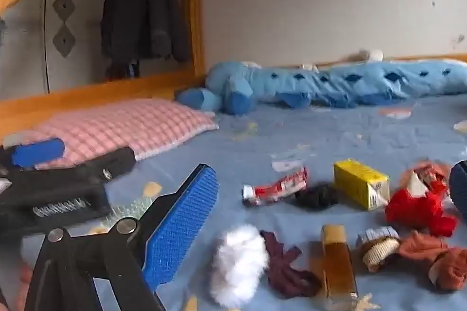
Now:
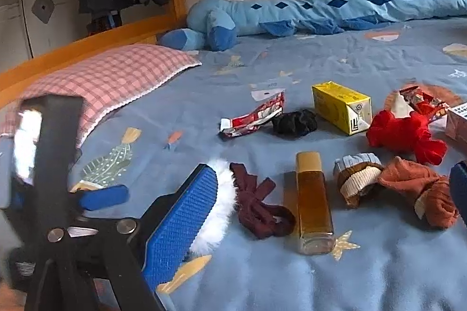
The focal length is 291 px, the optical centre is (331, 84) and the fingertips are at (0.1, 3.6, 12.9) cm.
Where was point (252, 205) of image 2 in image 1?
[283, 270]
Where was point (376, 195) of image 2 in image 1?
[395, 264]
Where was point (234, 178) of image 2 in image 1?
[265, 245]
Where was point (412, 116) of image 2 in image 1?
[427, 195]
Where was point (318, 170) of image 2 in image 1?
[343, 241]
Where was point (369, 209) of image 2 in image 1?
[388, 275]
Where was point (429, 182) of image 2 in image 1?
[442, 252]
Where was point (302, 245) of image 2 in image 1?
[329, 304]
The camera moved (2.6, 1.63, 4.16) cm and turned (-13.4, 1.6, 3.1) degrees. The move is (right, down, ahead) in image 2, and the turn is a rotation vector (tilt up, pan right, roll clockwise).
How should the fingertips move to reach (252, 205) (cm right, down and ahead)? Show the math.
Match in image 1: (283, 270)
Lens distortion: large, but it has little effect on this depth
With the camera's turn undone = (283, 270) rotated by (13.4, -1.6, -3.1) degrees = (288, 188)
Parallax in x = 288 − 252 = 36 px
Pixels from centre = 288 − 331 = -43 px
Depth = (focal length × move right − pixels from centre × move ahead) / parallax = (291 × 2.6 − (-43) × 4.16) / 36 = (756.6 − (-178.88)) / 36 = 935.48 / 36 = 26.0 cm
Right of the camera ≈ -7.7 cm
Down from the camera ≈ 11.9 cm
Offset = (right, down, depth) − fingertips = (-7.7, 11.9, 26.0) − (0.1, 3.6, 12.9) = (-7.8, 8.3, 13.1) cm
Between the fingers? no
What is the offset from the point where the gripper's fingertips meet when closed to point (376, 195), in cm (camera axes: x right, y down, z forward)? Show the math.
Match in image 1: (395, 264)
Lens distortion: too large to triangulate
Depth ≈ 28.1 cm
Right of the camera ≈ 4.7 cm
Down from the camera ≈ 11.5 cm
Offset = (right, down, depth) − fingertips = (4.7, 11.5, 28.1) − (0.1, 3.6, 12.9) = (4.6, 7.9, 15.2) cm
Between the fingers? no
